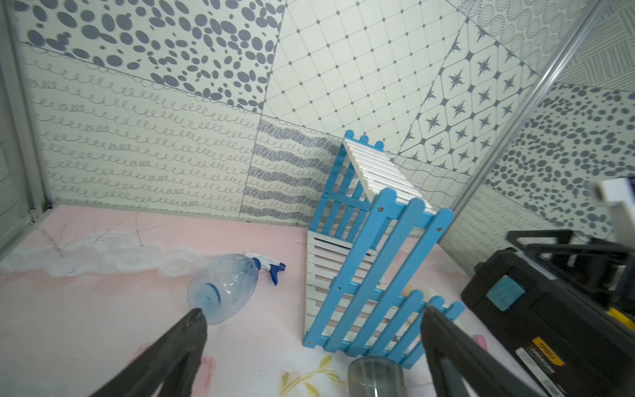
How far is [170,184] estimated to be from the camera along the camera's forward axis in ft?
1.713

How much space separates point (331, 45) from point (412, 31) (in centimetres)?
19.5

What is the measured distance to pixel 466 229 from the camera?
862 mm

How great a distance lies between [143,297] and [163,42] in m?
0.409

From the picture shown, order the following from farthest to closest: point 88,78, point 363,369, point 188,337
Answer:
point 88,78 > point 363,369 > point 188,337

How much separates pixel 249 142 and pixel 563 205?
88.0cm

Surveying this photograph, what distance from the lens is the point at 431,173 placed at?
29.93 inches

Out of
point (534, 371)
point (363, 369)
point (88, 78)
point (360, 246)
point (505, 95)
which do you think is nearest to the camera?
point (360, 246)

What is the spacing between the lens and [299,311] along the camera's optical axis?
1.407 ft

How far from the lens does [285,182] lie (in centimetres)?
60.9

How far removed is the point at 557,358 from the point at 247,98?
0.821 meters

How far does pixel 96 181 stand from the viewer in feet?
1.557

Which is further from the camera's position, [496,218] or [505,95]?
[496,218]

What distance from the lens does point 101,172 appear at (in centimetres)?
46.8

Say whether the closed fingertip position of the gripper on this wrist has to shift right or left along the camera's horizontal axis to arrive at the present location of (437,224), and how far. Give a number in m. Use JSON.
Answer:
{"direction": "right", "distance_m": 0.157}

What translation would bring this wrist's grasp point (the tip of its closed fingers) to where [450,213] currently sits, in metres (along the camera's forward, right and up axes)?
(0.183, 0.172, 0.026)

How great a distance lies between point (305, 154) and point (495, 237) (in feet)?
2.360

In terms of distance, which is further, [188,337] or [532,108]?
[532,108]

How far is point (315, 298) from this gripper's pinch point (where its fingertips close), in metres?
0.378

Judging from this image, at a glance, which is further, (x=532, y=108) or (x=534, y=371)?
(x=532, y=108)

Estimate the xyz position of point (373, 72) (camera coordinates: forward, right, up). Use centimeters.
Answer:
(52.6, 14.2, 26.7)

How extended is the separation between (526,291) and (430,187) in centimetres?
37.3

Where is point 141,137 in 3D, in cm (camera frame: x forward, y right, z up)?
(45.7, -35.2, 10.8)

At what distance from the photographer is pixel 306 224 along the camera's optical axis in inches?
27.89

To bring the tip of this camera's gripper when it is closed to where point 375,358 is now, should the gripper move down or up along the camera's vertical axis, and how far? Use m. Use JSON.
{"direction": "down", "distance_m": 0.185}

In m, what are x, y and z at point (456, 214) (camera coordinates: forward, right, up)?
(0.890, 0.573, -0.080)

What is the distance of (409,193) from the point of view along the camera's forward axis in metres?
0.336
